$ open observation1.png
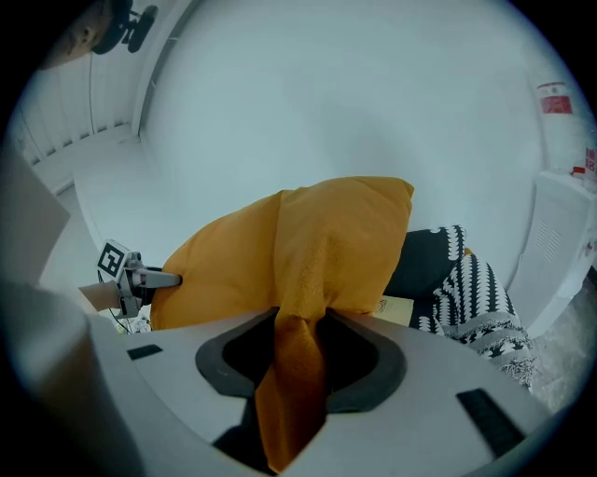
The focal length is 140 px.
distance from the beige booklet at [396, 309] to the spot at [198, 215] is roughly 1692 mm
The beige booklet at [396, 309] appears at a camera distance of 492 mm.
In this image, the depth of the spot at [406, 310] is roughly 465 mm.
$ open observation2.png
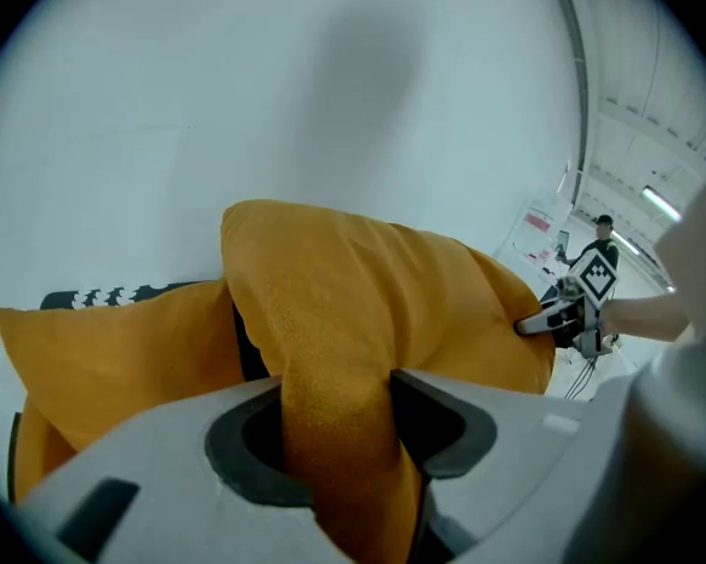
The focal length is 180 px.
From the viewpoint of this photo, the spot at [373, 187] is 400 mm away.
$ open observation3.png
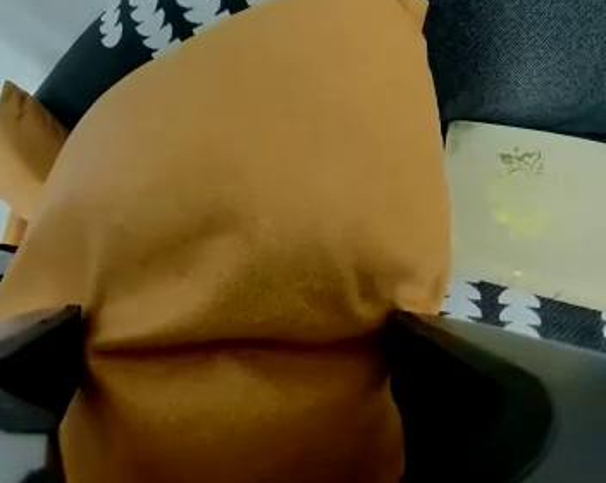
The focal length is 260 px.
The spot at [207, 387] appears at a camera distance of 82 mm.
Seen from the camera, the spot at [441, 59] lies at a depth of 196 mm.
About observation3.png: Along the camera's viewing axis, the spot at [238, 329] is 88 mm out.
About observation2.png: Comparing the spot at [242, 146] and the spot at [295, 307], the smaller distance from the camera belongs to the spot at [295, 307].
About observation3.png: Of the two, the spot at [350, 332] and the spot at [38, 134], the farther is the spot at [38, 134].
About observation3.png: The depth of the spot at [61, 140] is 304 mm.
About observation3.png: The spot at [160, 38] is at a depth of 191 mm.
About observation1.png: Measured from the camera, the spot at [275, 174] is 671 mm away.
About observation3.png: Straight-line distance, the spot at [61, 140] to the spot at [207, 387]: 501 mm.
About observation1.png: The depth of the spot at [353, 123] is 420 mm.
